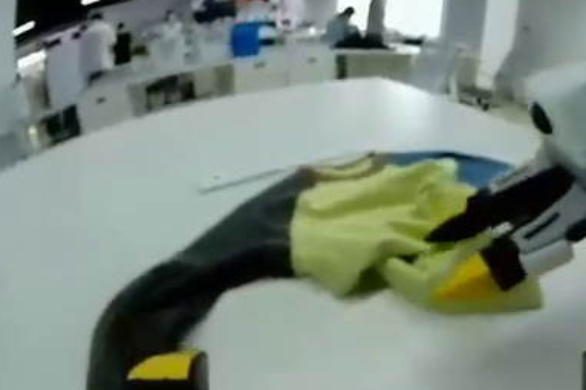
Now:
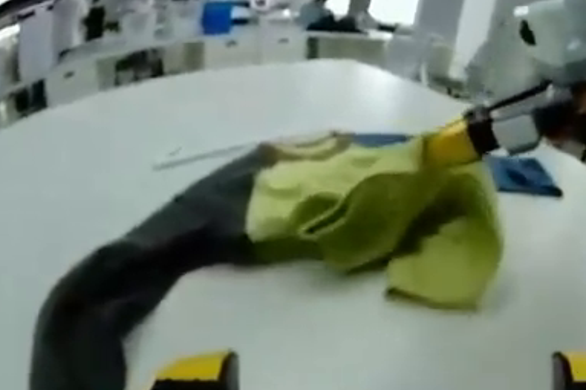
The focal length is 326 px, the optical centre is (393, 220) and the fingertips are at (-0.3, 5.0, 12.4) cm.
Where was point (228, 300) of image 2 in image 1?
[272, 312]
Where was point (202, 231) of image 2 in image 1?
[252, 250]
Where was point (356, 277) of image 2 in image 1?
[396, 289]
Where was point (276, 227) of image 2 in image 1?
[319, 244]
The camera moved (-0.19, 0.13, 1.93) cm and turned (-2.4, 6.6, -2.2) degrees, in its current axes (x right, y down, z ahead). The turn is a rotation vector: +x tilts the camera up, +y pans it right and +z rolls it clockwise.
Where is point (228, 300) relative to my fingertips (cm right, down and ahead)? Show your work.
Match in image 1: (272, 312)
Lens distortion: too large to triangulate
Depth by eye ≈ 21.0 cm
Right of the camera ≈ -12.0 cm
Down from the camera ≈ 5.8 cm
From the fingertips = (right, down, depth) − fingertips = (-12.0, 5.8, 21.0) − (-0.3, 5.0, 12.4) = (-11.7, 0.8, 8.6) cm
Is that point where the fingertips would close? no
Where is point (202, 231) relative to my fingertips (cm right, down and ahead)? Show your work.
Match in image 1: (252, 250)
Lens distortion: too large to triangulate
Depth by eye ≈ 23.1 cm
Right of the camera ≈ -15.4 cm
Down from the camera ≈ 0.9 cm
From the fingertips = (right, down, depth) − fingertips = (-15.4, 0.9, 23.1) − (-0.3, 5.0, 12.4) = (-15.1, -4.1, 10.7) cm
Is that point where the fingertips would close? no
